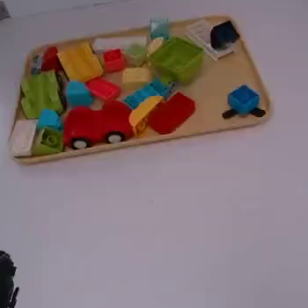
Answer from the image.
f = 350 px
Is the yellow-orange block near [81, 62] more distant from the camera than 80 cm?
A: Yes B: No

B

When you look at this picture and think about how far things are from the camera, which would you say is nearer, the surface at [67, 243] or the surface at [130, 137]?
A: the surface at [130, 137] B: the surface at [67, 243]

B

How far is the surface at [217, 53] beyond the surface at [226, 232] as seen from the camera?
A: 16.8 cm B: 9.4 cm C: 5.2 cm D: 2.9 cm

A

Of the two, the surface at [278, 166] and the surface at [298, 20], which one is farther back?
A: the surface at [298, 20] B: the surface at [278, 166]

A

